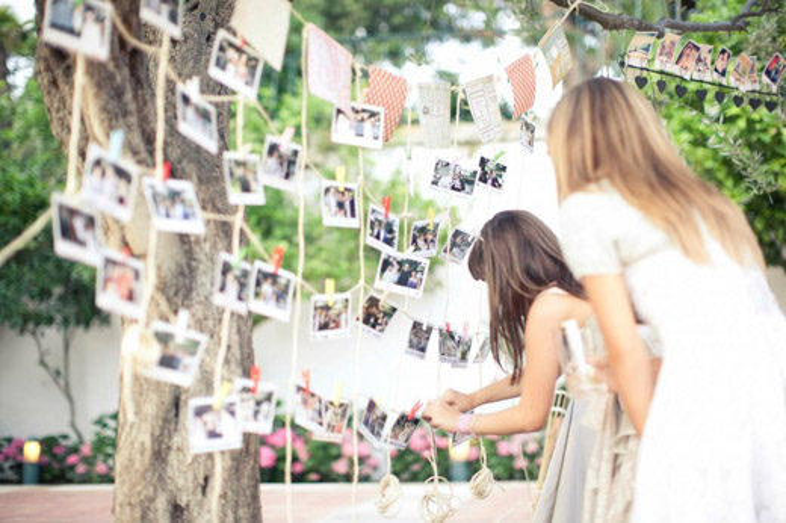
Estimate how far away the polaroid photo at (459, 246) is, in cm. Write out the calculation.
Endpoints: (465, 229), (451, 262)
Physical span ≈ 10.8 cm
Span in pixels = √((465 - 451)² + (262 - 229)²) = 36 px
Focal length ≈ 910 px
Distance = focal length × physical span / span in pixels = 910 × 10.8 / 36 = 273.0 cm
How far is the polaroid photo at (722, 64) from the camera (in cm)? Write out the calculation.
Endpoints: (724, 47), (718, 82)
Physical span ≈ 12.5 cm
Span in pixels = √((724 - 718)² + (82 - 47)²) = 36 px
Distance = focal length × physical span / span in pixels = 910 × 12.5 / 36 = 316.0 cm
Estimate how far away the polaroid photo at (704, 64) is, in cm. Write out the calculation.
Endpoints: (704, 43), (701, 80)
Physical span ≈ 12.9 cm
Span in pixels = √((704 - 701)² + (80 - 43)²) = 37 px
Distance = focal length × physical span / span in pixels = 910 × 12.9 / 37 = 317.3 cm
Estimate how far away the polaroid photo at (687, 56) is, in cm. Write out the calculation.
Endpoints: (693, 41), (680, 75)
Physical span ≈ 12.5 cm
Span in pixels = √((693 - 680)² + (75 - 41)²) = 36 px
Distance = focal length × physical span / span in pixels = 910 × 12.5 / 36 = 316.0 cm
